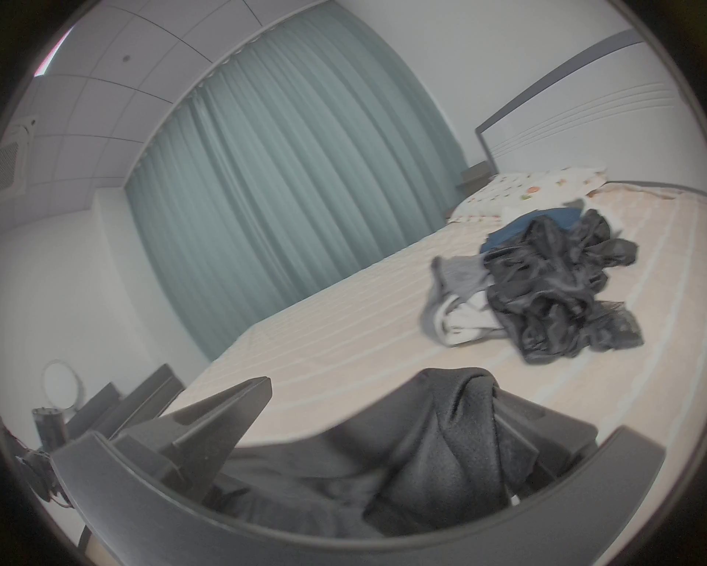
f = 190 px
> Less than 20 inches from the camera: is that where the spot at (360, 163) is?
No.
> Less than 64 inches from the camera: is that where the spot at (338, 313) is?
Yes.
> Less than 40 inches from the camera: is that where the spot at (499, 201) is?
Yes.
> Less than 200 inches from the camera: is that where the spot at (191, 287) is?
Yes.
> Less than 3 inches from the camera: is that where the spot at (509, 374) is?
No.
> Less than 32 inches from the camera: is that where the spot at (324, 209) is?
No.
